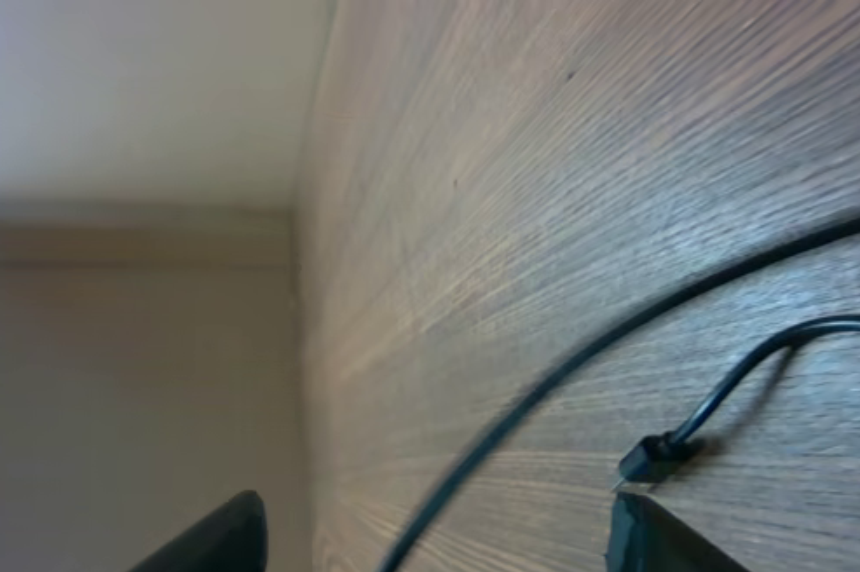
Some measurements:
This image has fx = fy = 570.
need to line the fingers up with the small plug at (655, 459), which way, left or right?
right

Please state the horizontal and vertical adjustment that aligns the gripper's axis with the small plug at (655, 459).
right by 5.9 centimeters / down by 3.4 centimeters

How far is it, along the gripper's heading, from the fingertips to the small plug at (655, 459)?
5.7 centimeters

